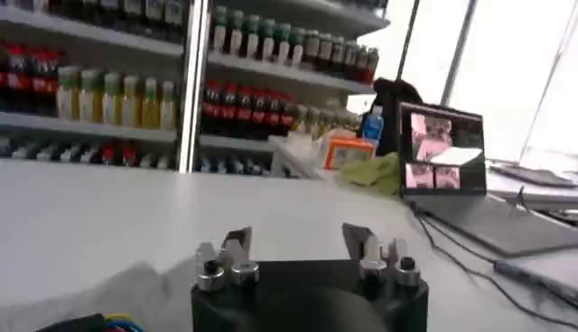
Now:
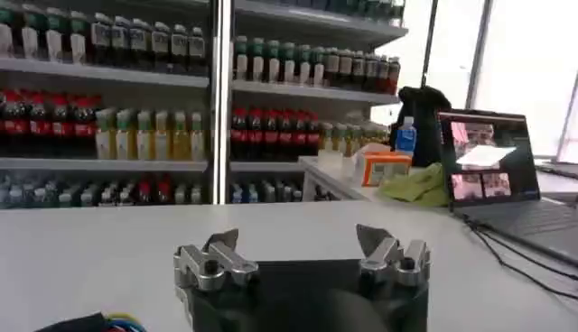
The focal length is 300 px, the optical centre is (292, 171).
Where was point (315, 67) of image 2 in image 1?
[294, 48]
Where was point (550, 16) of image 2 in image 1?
[526, 27]
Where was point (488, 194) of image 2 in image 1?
[438, 186]
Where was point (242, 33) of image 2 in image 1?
[221, 4]
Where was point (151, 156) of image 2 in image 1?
[117, 121]
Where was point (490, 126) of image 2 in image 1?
[448, 122]
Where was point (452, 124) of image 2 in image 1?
[413, 115]
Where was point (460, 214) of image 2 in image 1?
[408, 201]
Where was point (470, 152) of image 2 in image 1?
[426, 144]
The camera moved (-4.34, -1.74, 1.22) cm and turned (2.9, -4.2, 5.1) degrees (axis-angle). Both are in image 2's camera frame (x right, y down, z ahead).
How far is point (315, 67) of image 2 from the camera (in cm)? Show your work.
Same point in image 1: (294, 48)
Lens distortion: small
With the camera's turn undone = (294, 48) rotated by (-2.9, 4.2, -5.1) degrees = (306, 65)
Parallax in x = 306 − 315 = -9 px, too small to triangulate
Depth by eye ≈ 141.2 cm
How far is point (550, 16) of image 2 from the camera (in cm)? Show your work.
Same point in image 1: (526, 27)
Lens distortion: small
With the camera's turn undone = (526, 27) rotated by (-2.9, 4.2, -5.1) degrees = (543, 16)
Parallax in x = 543 − 550 = -7 px, too small to triangulate
Depth by eye ≈ 247.5 cm
